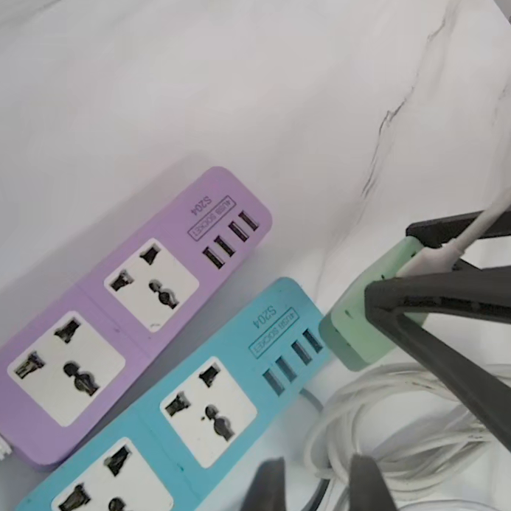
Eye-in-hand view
Question: Planning a pinch grasp on the lilac power strip: how wide is it? Measure in centimetres. Number only.
Answer: 4.7

Question: What's the z-distance of the lilac power strip from the camera? Measure in centimetres. Number only.
Answer: 20.0

